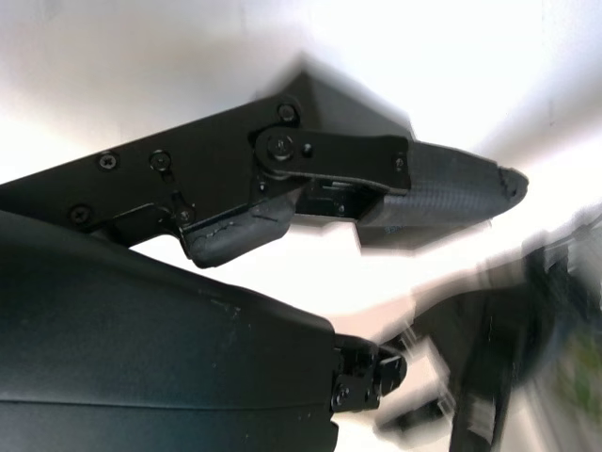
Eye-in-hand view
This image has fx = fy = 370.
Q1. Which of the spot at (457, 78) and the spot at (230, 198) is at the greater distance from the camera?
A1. The spot at (457, 78)

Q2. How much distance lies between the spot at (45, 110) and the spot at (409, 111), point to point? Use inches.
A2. 7.1 inches

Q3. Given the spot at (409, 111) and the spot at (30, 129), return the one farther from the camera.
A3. The spot at (409, 111)

